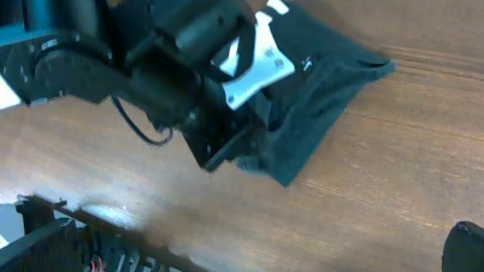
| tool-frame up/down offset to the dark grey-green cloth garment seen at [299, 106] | 14.5 centimeters down |
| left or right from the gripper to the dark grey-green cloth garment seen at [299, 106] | right |
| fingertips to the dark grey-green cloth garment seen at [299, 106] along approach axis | 37.3 centimeters |
